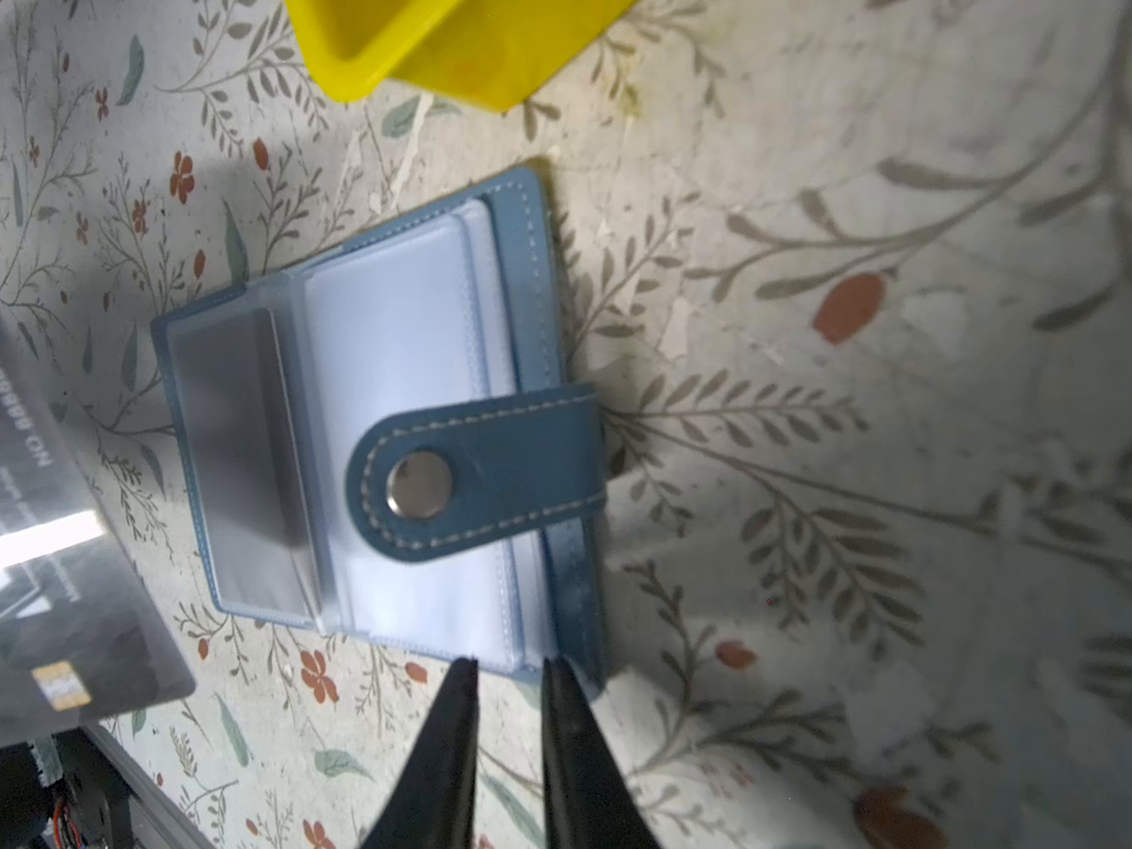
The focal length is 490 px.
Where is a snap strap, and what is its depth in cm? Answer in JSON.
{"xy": [479, 473], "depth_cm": 7.6}
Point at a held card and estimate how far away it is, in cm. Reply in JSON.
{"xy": [16, 473], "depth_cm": 9.3}
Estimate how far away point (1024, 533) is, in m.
0.068
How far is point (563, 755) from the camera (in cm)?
7.0
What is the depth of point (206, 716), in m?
0.211
